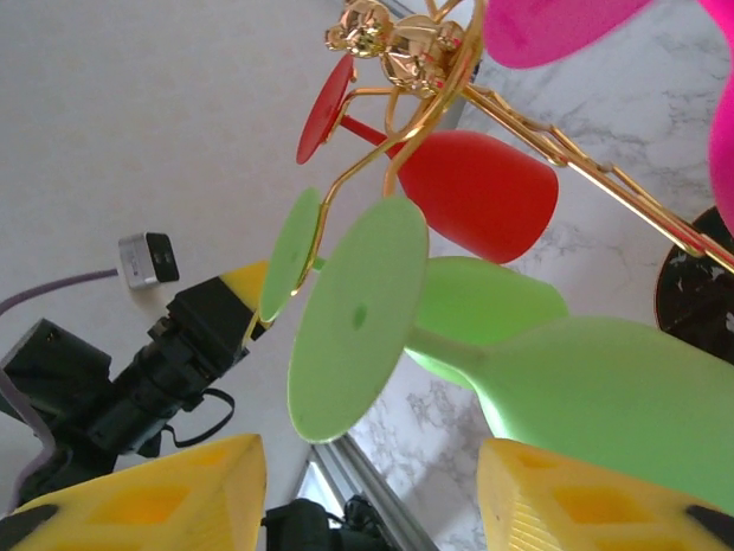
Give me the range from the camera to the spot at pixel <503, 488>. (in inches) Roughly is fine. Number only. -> 3
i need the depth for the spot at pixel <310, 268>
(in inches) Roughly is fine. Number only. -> 9
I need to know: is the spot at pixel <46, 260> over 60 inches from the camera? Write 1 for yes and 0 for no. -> 0
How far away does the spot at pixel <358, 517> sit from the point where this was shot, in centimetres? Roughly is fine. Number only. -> 64
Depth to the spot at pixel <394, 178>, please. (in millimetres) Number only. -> 164
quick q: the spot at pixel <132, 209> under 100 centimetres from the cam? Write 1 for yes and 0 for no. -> 1
